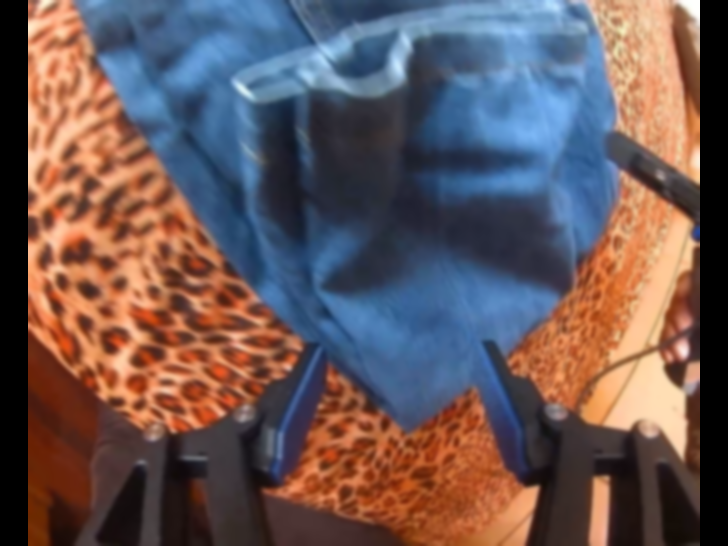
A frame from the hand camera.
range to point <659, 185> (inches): 6.8
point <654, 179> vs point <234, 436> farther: point <654, 179>
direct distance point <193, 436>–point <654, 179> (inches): 12.2
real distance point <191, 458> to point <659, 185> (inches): 12.4
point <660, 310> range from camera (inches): 27.4
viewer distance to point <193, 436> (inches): 2.9
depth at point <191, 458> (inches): 2.6
